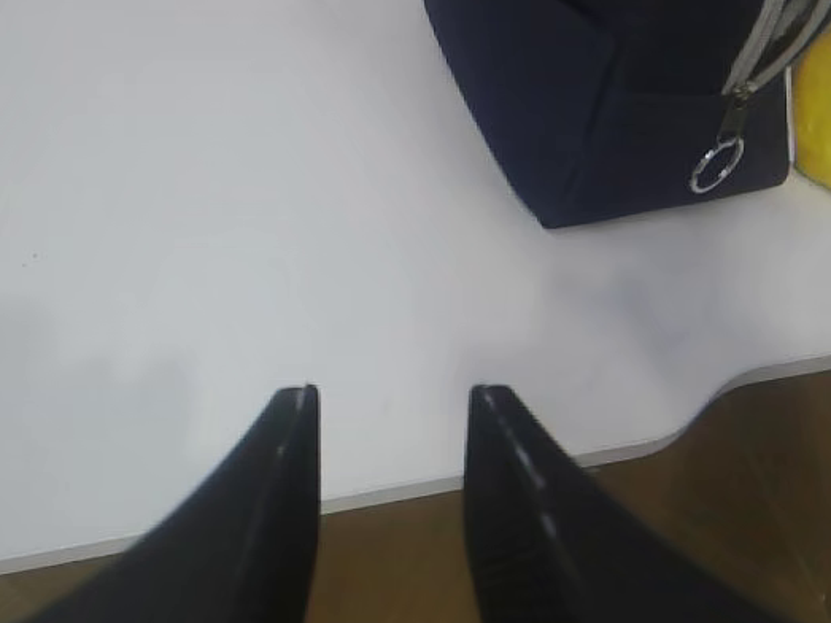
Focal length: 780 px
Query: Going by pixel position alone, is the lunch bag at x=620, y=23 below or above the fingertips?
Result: Above
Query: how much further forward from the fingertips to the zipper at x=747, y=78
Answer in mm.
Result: 232 mm
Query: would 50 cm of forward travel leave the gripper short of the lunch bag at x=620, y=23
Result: No
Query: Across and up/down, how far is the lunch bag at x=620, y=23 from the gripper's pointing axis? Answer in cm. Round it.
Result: 9 cm right, then 4 cm up
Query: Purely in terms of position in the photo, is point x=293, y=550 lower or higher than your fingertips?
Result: Lower
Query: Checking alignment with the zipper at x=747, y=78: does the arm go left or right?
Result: Right
